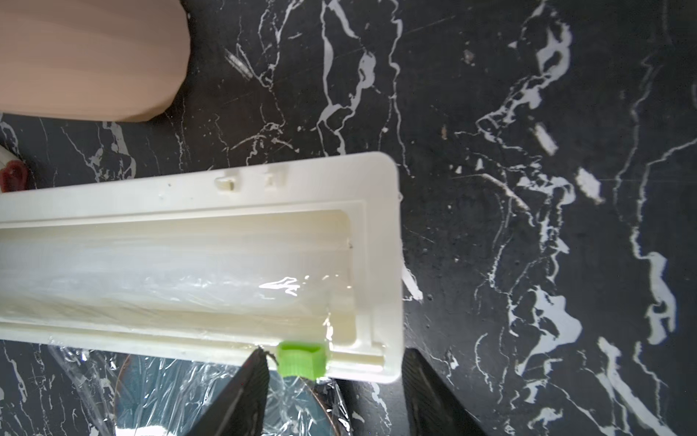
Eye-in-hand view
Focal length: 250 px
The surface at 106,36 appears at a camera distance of 12.6 cm.
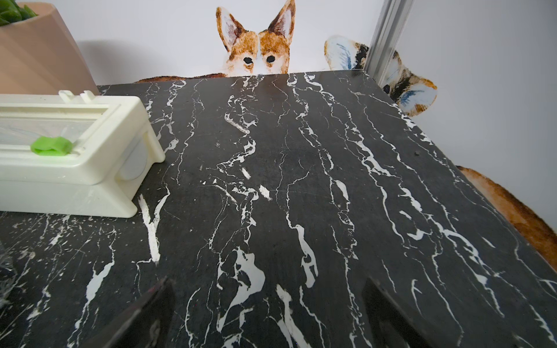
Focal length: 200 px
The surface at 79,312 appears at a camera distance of 15.0 cm.
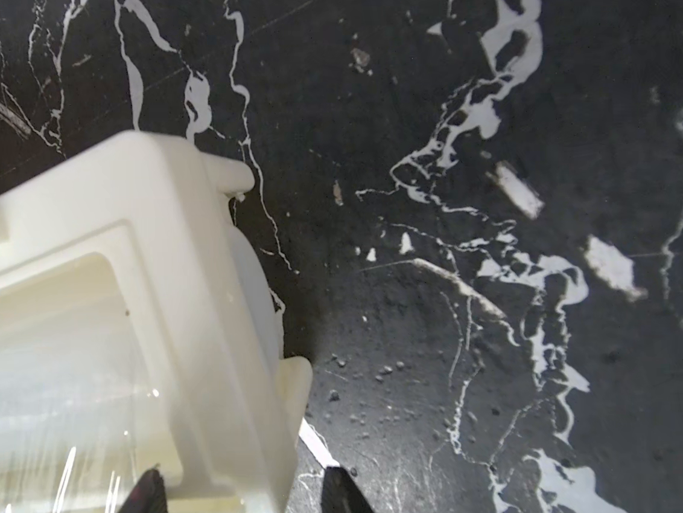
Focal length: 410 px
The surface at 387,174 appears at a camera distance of 15.1 cm.
